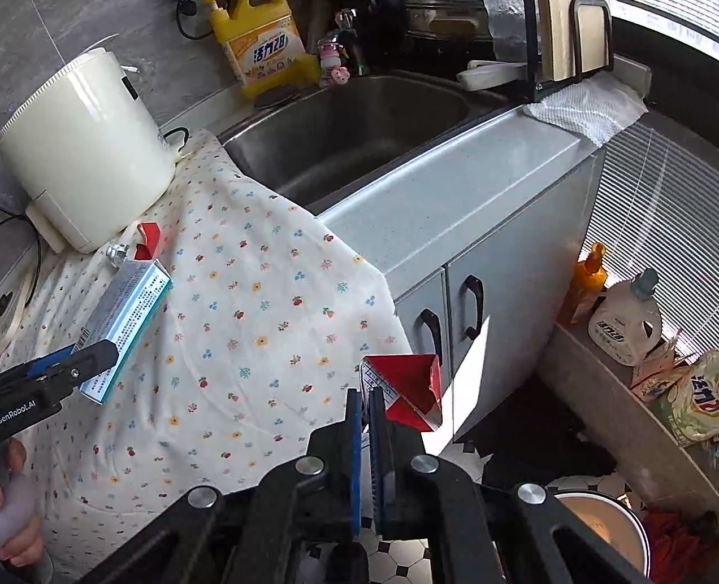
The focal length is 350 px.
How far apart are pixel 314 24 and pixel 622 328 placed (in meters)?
0.892

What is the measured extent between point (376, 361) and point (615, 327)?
713 mm

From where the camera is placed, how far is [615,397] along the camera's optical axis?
2.134 ft

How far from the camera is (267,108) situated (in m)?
0.528

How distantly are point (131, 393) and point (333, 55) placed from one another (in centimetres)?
47.8

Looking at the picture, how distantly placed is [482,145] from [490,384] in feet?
1.784

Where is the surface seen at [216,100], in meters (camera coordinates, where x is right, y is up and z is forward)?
(-0.282, 0.384, 0.575)

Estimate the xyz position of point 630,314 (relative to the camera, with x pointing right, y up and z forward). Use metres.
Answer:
(0.552, -0.039, 0.549)

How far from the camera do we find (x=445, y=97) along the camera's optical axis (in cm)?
42.5

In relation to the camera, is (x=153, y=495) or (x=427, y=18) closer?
(x=153, y=495)

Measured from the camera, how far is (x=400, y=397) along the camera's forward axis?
135mm

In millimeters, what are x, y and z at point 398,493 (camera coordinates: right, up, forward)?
(9, -47, 71)

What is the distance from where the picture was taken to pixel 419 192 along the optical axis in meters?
0.289

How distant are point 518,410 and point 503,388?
0.724 ft

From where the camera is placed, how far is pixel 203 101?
56.4 centimetres

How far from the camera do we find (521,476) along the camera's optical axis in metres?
0.856

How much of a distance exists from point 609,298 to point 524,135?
49.4 centimetres

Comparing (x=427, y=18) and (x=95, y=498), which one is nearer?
(x=95, y=498)

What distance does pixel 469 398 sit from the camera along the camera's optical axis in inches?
26.24

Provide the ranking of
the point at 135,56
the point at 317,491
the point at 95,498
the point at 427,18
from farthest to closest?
the point at 135,56
the point at 427,18
the point at 95,498
the point at 317,491

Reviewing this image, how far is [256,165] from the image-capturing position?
55.4 centimetres

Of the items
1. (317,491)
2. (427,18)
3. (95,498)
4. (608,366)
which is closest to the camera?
(317,491)

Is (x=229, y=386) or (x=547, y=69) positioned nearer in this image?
(x=229, y=386)
